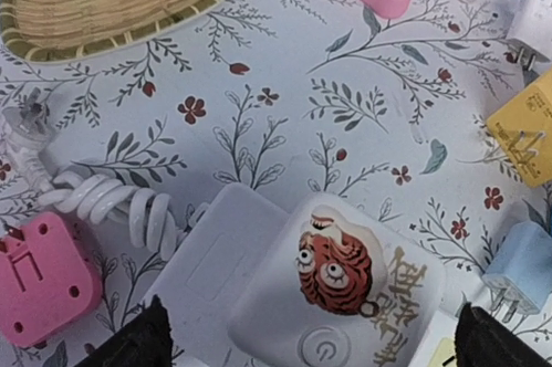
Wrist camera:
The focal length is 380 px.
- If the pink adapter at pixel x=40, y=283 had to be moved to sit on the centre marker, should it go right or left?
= right
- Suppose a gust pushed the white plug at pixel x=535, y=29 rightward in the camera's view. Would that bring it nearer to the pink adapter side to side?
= no
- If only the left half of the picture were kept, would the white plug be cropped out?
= yes
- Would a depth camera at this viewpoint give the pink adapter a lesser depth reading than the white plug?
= yes
